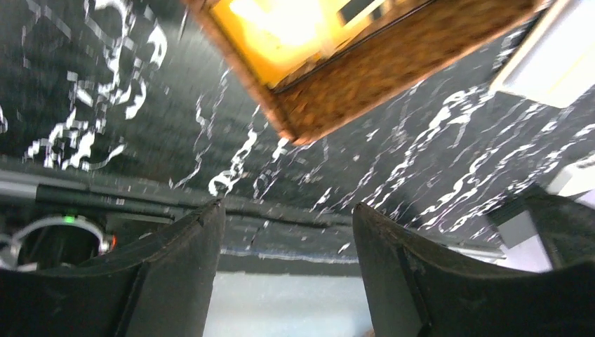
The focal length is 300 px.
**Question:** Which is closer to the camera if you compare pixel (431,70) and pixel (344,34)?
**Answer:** pixel (431,70)

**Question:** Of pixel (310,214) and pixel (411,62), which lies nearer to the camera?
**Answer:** pixel (411,62)

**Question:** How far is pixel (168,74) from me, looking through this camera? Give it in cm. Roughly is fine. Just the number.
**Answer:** 23

